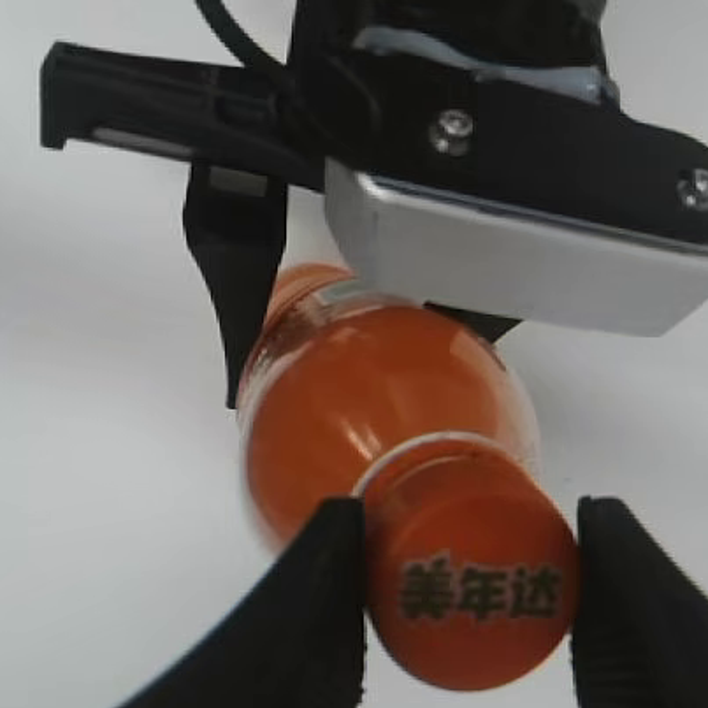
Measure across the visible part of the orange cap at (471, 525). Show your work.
Physical size ≈ 3.6 cm
Endpoints: (470, 437), (475, 688)
Size in the image = √((475 − 470)² + (688 − 437)²) = 251 px
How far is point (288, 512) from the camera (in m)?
0.157
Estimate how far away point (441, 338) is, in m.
0.167
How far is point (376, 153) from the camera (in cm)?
12.7
